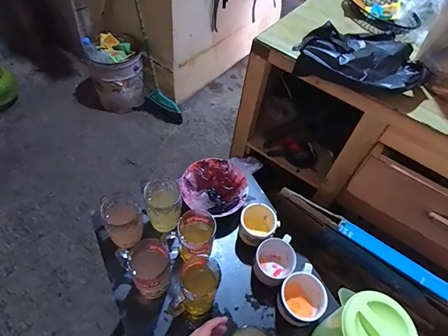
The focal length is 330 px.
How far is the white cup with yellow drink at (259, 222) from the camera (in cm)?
73.1
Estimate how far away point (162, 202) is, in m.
0.67
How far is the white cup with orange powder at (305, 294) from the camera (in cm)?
65.2
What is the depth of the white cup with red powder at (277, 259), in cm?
70.2
